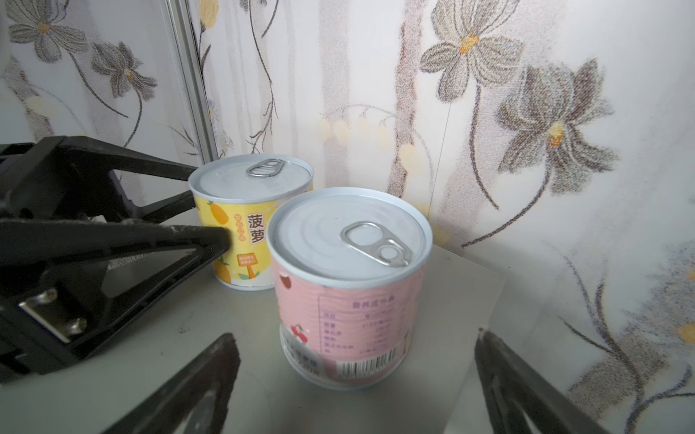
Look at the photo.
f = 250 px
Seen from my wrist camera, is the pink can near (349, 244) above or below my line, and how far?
Up 2.8 centimeters
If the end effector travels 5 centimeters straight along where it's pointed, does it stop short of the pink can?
No
